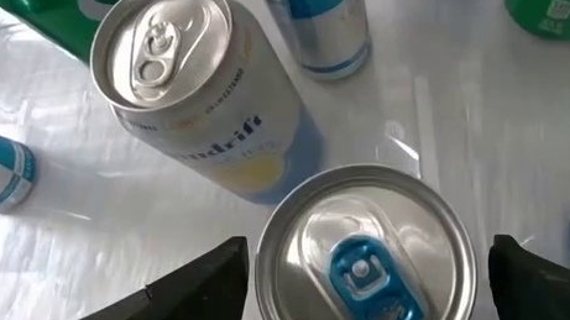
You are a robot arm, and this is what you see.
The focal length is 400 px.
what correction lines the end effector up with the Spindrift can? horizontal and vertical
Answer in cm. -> Left by 5.9 cm / up by 4.6 cm
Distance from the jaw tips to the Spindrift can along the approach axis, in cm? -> 4.2 cm
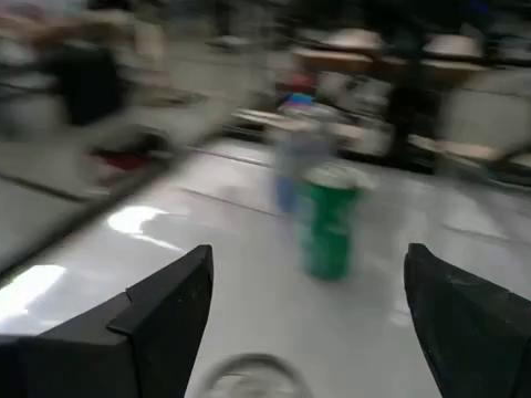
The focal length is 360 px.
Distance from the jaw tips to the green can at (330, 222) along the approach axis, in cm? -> 23.3 cm
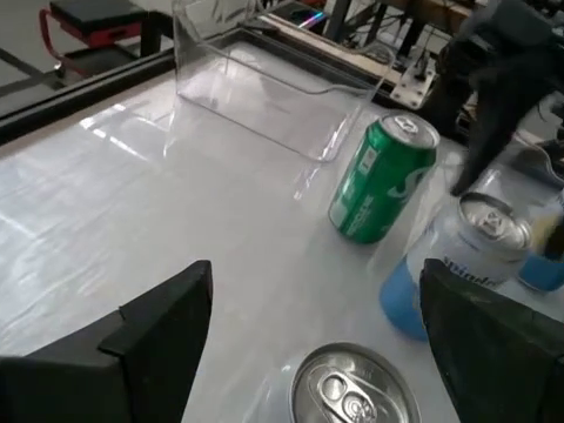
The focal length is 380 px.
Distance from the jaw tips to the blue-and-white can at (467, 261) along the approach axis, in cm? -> 13.1 cm
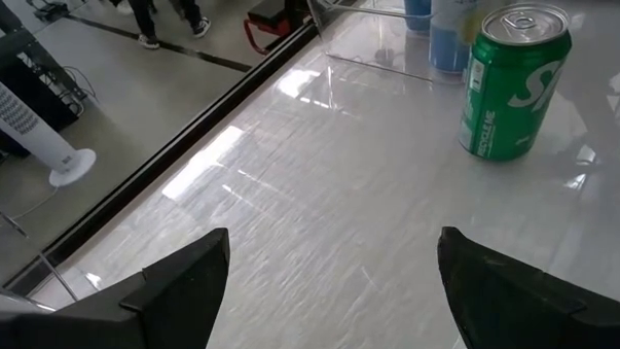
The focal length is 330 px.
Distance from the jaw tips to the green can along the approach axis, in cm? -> 16.1 cm
